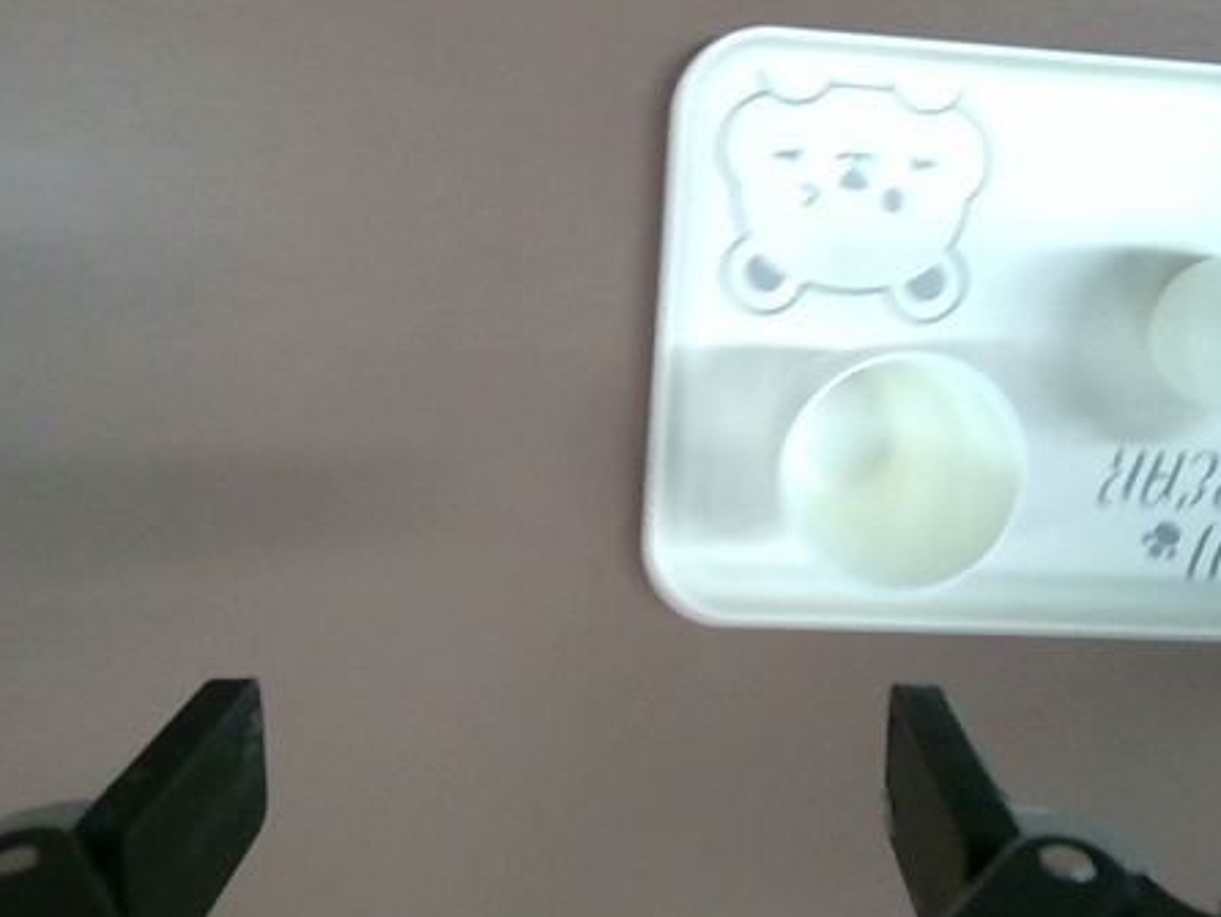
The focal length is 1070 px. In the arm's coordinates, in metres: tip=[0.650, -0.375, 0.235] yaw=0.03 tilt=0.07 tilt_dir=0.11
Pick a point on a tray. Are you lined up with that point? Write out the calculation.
Tray: at (1071, 162)
Where the gripper would land: (568, 453)
Offset right in the image ≈ 0.194 m
Offset up in the image ≈ 0.106 m
Image right, in the arm's axes = (cos(yaw), sin(yaw)) = (cos(0.03), sin(0.03)) = (1.000, 0.030)
Image up, in the arm's axes = (-sin(yaw), cos(yaw)) = (-0.030, 1.000)
Move = offset right × image right + offset up × image up = 0.194 × (1.000, 0.030) + 0.106 × (-0.030, 1.000) = (0.191, 0.112) m
Target = tip + move = (0.650, -0.375) + (0.191, 0.112) = (0.841, -0.263) m
Distance to move = √(0.191² + 0.112²) = 0.221 m
Lined up (within 0.02 m)? 0.221 ≥ 0.02, so no
